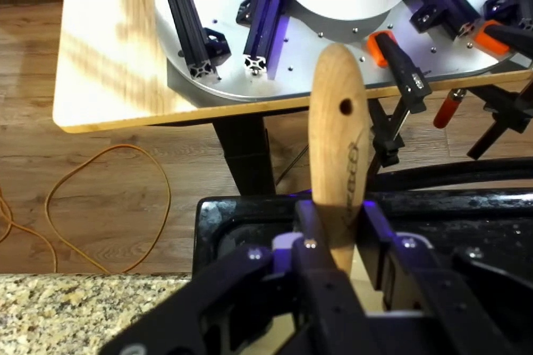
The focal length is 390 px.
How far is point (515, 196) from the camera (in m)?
0.35
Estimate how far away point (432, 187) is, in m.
0.46
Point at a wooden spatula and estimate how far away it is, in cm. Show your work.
Position in the image: (339, 123)
Edge pixels: (309, 157), (368, 160)
Span in the image = √((368 − 309)² + (160 − 157)²) = 59 px
Physical span ≈ 2.4 cm
Distance = focal length × physical span / span in the image = 390 × 2.4 / 59 = 15.9 cm
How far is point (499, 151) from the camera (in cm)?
134.5
